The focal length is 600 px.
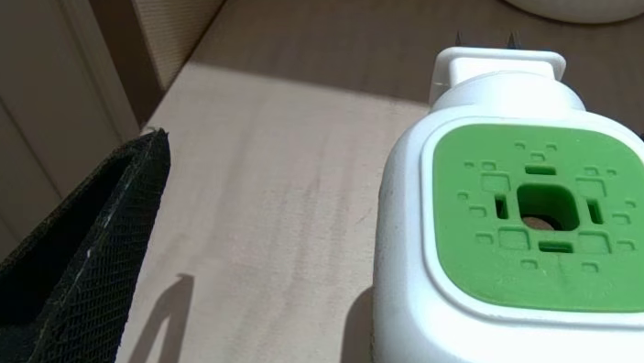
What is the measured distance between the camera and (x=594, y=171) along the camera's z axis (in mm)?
93

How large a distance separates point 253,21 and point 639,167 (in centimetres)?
20.0

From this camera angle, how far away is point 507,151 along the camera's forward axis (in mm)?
96

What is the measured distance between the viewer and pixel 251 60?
24.6 cm

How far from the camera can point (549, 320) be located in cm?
7.9

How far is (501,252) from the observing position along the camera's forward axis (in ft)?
0.28

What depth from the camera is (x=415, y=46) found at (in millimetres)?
252

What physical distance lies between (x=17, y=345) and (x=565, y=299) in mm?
72

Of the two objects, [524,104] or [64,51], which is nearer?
[524,104]

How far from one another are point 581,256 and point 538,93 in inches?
1.46

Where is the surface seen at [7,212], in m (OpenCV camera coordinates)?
(-0.460, 0.045, 0.891)

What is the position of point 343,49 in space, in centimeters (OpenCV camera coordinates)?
(0.9, -5.6, 25.2)

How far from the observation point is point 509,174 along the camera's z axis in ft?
0.30

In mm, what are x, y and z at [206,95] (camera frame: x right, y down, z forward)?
(-45, -33, 234)

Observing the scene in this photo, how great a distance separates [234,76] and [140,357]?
11.7 centimetres

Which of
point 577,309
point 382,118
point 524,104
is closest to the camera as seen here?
point 577,309

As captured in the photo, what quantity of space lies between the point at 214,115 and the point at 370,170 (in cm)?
6.4

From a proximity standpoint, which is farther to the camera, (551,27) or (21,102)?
(21,102)

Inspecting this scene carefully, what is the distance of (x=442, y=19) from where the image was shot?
26.3 centimetres

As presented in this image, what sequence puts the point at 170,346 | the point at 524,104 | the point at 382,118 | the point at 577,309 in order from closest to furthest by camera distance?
the point at 577,309, the point at 524,104, the point at 170,346, the point at 382,118

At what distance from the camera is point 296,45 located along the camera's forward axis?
25.2cm

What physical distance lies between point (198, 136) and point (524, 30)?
14.9cm

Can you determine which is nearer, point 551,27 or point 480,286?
point 480,286
